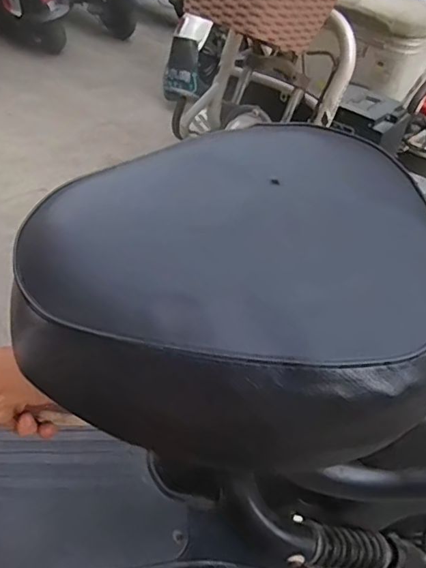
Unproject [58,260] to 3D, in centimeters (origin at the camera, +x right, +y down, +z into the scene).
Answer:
(-9.6, -1.5, 32.7)

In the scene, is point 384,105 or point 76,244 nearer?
point 76,244

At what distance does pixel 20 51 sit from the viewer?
255.7cm

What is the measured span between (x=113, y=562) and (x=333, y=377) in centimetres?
44.3

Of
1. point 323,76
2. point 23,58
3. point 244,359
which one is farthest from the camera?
point 23,58

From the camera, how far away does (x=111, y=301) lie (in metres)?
0.303

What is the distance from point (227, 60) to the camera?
1436 millimetres

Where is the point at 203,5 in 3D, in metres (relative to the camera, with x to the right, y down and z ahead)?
(-0.021, -0.586, 1.074)

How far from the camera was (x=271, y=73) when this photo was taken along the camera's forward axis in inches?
52.50

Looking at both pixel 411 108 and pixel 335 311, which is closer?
pixel 335 311

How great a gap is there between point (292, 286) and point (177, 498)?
16.04 inches

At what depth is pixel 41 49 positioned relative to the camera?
2.601 m

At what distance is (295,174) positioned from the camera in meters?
0.360

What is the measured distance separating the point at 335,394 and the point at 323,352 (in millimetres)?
22

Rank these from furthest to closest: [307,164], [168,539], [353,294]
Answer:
[168,539] → [307,164] → [353,294]

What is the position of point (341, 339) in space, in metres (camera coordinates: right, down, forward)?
(0.069, 0.030, 0.290)

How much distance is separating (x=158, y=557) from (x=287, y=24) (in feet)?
3.166

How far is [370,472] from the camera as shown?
1.483 feet

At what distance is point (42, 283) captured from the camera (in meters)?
0.318

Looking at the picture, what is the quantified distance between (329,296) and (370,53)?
142.6 centimetres

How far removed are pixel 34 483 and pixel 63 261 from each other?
41.0 centimetres

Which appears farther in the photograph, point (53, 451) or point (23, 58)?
point (23, 58)

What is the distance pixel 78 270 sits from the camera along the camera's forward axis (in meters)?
0.319
